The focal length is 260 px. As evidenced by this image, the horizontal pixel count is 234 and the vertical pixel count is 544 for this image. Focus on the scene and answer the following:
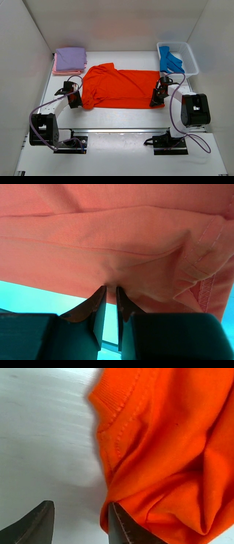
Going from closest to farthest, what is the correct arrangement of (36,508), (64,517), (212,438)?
(36,508) → (212,438) → (64,517)

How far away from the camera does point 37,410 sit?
13.7 cm

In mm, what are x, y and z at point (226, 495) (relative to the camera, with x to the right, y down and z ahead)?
(62, 23, 153)

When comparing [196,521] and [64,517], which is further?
[64,517]

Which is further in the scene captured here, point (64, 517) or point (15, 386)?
point (64, 517)

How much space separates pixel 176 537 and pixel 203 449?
0.187 ft

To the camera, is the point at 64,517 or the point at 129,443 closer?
the point at 129,443

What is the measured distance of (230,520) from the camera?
151 millimetres

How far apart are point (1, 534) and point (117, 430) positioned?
0.264 feet

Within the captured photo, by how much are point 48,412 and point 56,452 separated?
0.024m

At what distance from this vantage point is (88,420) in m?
0.147

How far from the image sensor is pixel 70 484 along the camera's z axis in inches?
6.37

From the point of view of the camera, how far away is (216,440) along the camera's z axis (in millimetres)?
148

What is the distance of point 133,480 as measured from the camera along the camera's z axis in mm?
146

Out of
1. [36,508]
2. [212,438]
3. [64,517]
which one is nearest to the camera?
[36,508]

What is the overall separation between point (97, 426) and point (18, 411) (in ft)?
0.144

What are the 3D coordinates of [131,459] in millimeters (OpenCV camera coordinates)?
(8, 2, 150)

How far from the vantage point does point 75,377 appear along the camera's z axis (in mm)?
135

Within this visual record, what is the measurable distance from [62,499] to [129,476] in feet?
0.160

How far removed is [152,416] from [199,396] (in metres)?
0.025

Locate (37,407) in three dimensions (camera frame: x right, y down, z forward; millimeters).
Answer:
(-42, -25, 136)

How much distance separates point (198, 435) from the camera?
14.7 centimetres

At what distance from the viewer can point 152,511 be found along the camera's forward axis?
0.508 feet
